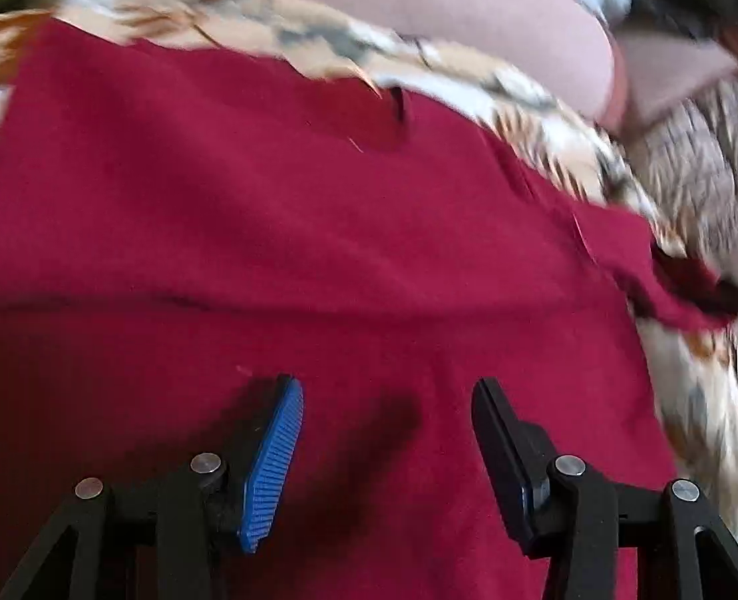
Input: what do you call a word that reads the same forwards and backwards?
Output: a palindrome
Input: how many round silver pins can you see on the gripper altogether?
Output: there are four round silver pins on it.
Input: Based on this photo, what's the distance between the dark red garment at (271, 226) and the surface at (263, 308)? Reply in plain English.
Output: roughly 3.8 cm
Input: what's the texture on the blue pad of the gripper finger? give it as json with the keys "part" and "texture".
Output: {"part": "blue gripper pad", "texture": "ridged"}
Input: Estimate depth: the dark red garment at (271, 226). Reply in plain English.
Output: Somewhere near 16.5 cm.
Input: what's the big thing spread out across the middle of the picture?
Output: a dark red long-sleeved top
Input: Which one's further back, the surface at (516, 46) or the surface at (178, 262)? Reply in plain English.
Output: It would be the surface at (516, 46).
